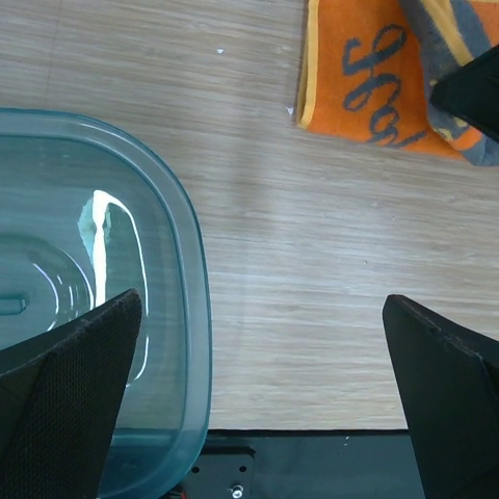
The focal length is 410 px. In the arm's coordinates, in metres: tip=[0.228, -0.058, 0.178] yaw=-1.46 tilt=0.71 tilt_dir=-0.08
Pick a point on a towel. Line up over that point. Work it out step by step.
Towel: pixel (376, 54)
Spot straight below the gripper: (231, 236)
Offset right in the image ≈ 0.104 m
Offset up in the image ≈ 0.133 m
Image right, in the arm's axes = (cos(yaw), sin(yaw)) = (cos(-1.46), sin(-1.46)) = (0.111, -0.994)
Image up, in the arm's axes = (-sin(yaw), cos(yaw)) = (0.994, 0.111)
Move = offset right × image right + offset up × image up = 0.104 × (0.111, -0.994) + 0.133 × (0.994, 0.111) = (0.144, -0.089) m
Target = tip + move = (0.228, -0.058) + (0.144, -0.089) = (0.372, -0.147) m
Distance to move = √(0.144² + (-0.089)²) = 0.169 m
Lined up before moving (within 0.02 m)? 0.169 ≥ 0.02, so no
